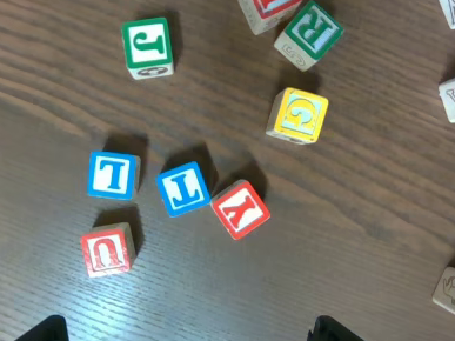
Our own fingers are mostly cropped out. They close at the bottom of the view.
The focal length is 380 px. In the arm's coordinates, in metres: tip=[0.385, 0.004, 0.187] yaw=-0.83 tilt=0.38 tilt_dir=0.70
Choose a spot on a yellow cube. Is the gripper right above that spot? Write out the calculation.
Yellow cube: pixel (299, 107)
Spot straight below the gripper: (181, 227)
Gap right in the image ≈ 0.077 m
Gap up in the image ≈ 0.086 m
Image right, in the arm's axes = (cos(yaw), sin(yaw)) = (cos(-0.83), sin(-0.83)) = (0.675, -0.738)
Image up, in the arm's axes = (-sin(yaw), cos(yaw)) = (0.738, 0.675)
Move = gap right × image right + gap up × image up = 0.077 × (0.675, -0.738) + 0.086 × (0.738, 0.675) = (0.115, 0.001) m
Goal = tip + move = (0.385, 0.004) + (0.115, 0.001) = (0.500, 0.005) m
Distance to move = √(0.115² + 0.001²) = 0.115 m
Lined up (within 0.02 m)? 0.115 ≥ 0.02, so no
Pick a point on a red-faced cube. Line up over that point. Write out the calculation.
Red-faced cube: pixel (242, 211)
Spot straight below the gripper: (181, 227)
Gap right in the image ≈ 0.041 m
Gap up in the image ≈ 0.017 m
Image right, in the arm's axes = (cos(yaw), sin(yaw)) = (cos(-0.83), sin(-0.83)) = (0.675, -0.738)
Image up, in the arm's axes = (-sin(yaw), cos(yaw)) = (0.738, 0.675)
Move = gap right × image right + gap up × image up = 0.041 × (0.675, -0.738) + 0.017 × (0.738, 0.675) = (0.040, -0.019) m
Goal = tip + move = (0.385, 0.004) + (0.040, -0.019) = (0.425, -0.015) m
Distance to move = √(0.040² + (-0.019)²) = 0.044 m
Already lined up (within 0.02 m)? 0.044 ≥ 0.02, so no
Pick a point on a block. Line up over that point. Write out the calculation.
Block: pixel (148, 48)
Spot straight below the gripper: (181, 227)
Gap right in the image ≈ -0.022 m
Gap up in the image ≈ 0.122 m
Image right, in the arm's axes = (cos(yaw), sin(yaw)) = (cos(-0.83), sin(-0.83)) = (0.675, -0.738)
Image up, in the arm's axes = (-sin(yaw), cos(yaw)) = (0.738, 0.675)
Move = gap right × image right + gap up × image up = -0.022 × (0.675, -0.738) + 0.122 × (0.738, 0.675) = (0.075, 0.099) m
Goal = tip + move = (0.385, 0.004) + (0.075, 0.099) = (0.460, 0.103) m
Distance to move = √(0.075² + 0.099²) = 0.124 m
Already lined up (within 0.02 m)? 0.124 ≥ 0.02, so no
